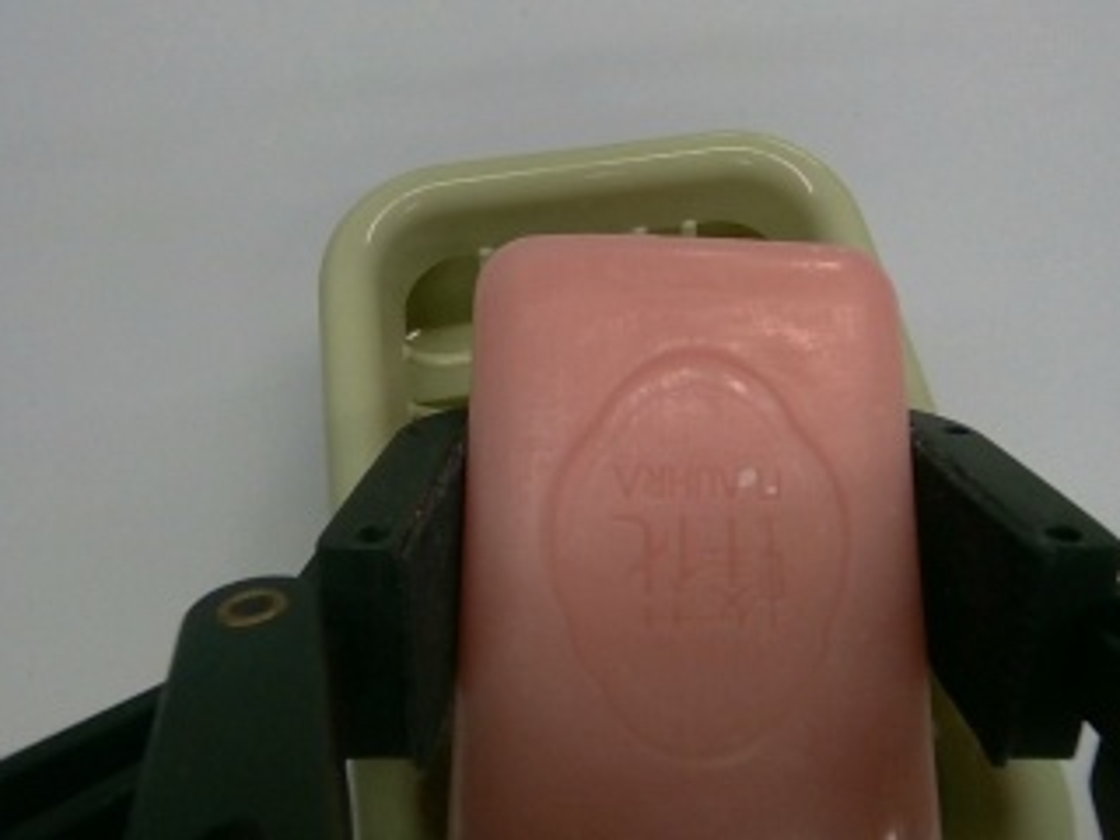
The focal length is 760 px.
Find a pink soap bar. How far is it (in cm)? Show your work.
Location: (694, 701)
Edges: (467, 539), (911, 539)
Apparent size = 911 - 467 = 444 px
Actual size: about 4.5 cm
Distance from the camera = focal length * actual size / apparent size = 760 * 4.5 / 444 = 7.7 cm
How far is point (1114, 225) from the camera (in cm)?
15.9
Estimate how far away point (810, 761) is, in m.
0.07
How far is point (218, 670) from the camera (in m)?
0.06
